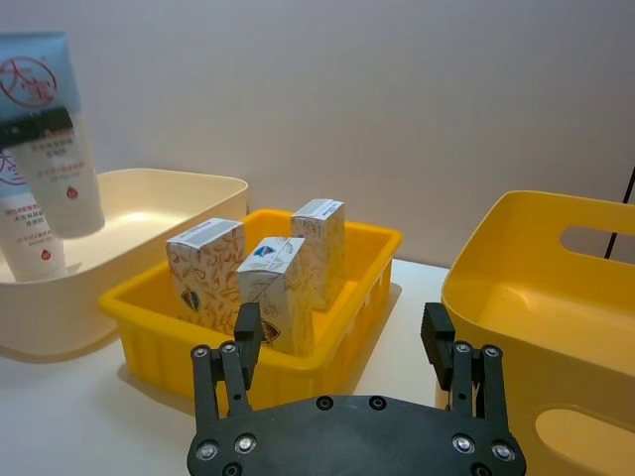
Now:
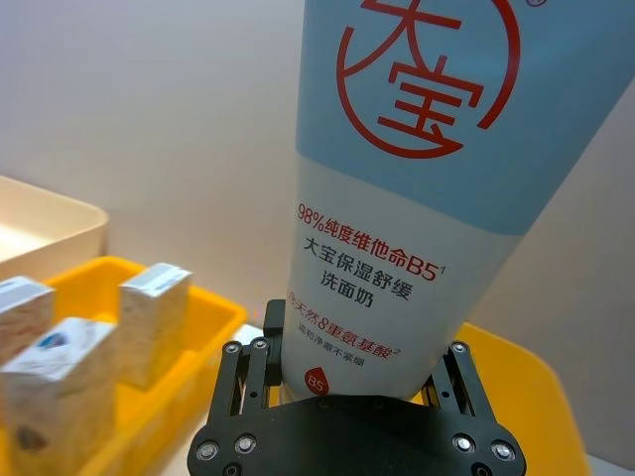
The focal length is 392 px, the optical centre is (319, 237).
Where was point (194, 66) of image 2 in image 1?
[305, 19]
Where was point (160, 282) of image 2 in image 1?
[322, 210]
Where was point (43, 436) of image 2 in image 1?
[274, 327]
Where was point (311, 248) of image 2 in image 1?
moved
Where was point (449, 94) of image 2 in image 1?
out of view
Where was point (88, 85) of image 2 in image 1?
[213, 68]
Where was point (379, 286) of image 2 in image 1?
out of view
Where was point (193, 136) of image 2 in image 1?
[314, 87]
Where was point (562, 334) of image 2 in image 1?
out of view
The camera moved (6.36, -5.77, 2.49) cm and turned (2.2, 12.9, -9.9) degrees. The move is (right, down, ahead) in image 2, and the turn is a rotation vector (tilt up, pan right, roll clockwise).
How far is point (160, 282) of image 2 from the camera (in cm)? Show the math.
In image 1: (322, 210)
Lens distortion: small
With the camera's turn undone = (322, 210) rotated by (-2.2, -12.9, 9.9) degrees = (236, 218)
Disparity in x = 236 - 160 = 76 px
Pixels from centre = 236 - 319 = -83 px
Depth = (focal length * move right - pixels from centre * move ahead) / disparity = (392 * 6.36 - (-83) * 2.49) / 76 = (2493.12 - (-206.67)) / 76 = 2699.79 / 76 = 35.5 cm
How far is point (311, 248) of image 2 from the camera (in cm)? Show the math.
In image 1: it moved, so can't triangulate
Depth: about 10.8 cm
